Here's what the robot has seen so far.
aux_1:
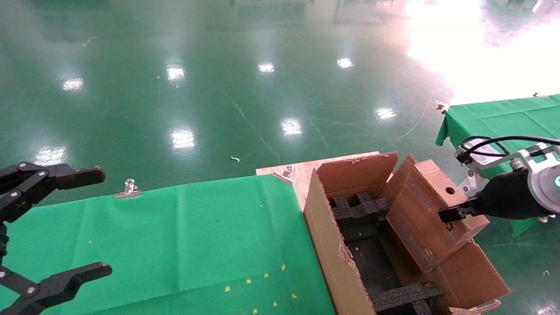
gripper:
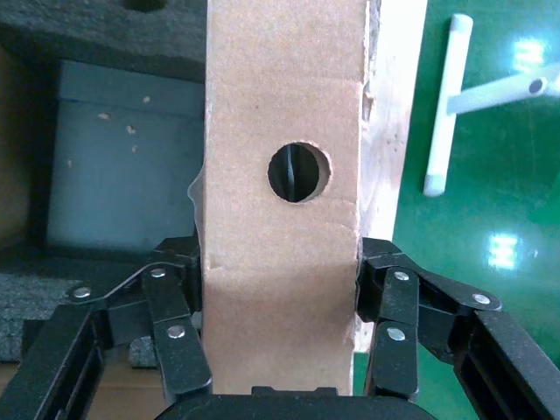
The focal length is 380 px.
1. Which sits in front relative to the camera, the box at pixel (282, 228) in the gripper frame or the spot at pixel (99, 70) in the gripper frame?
Going with the box at pixel (282, 228) in the gripper frame.
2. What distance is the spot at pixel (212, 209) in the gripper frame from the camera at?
That's 0.119 m.
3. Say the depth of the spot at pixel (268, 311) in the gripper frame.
Approximately 0.124 m.
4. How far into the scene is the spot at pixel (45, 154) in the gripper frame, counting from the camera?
0.435 m.
